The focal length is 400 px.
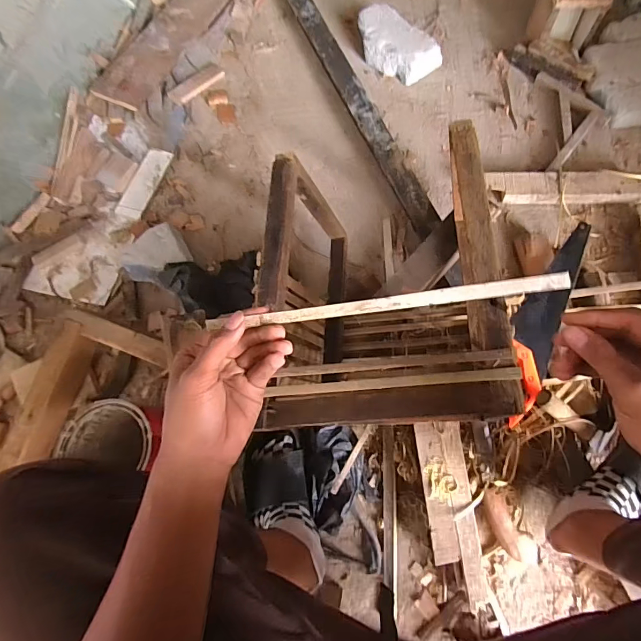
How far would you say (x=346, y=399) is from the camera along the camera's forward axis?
44.1 centimetres

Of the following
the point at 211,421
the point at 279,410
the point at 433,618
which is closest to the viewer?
the point at 211,421

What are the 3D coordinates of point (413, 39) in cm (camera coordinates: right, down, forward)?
(22.5, -66.4, 90.1)

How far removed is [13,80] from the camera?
3.228 ft

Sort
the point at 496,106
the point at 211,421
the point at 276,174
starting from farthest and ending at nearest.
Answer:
the point at 496,106, the point at 276,174, the point at 211,421

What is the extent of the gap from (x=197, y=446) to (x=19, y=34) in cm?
112.5

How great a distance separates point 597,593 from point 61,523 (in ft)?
2.575

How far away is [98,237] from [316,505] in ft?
2.393

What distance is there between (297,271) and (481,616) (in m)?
0.713

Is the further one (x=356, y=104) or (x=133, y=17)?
(x=133, y=17)

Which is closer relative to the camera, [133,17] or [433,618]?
[433,618]

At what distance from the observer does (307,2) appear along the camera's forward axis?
38.91 inches

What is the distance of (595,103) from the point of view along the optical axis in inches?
32.58

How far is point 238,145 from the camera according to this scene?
0.977 meters

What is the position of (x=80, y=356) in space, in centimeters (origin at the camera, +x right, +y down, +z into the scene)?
(-42.6, 6.4, 82.4)

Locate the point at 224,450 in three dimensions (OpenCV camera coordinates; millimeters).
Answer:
(-72, 104, 347)

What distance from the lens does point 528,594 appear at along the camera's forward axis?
0.664 meters

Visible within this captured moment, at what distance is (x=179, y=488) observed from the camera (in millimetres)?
331

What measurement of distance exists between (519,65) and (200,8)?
822 millimetres

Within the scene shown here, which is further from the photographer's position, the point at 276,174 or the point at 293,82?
the point at 293,82

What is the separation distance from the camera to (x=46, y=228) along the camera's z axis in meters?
0.963

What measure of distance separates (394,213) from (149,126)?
2.037 feet

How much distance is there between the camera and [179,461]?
12.92 inches
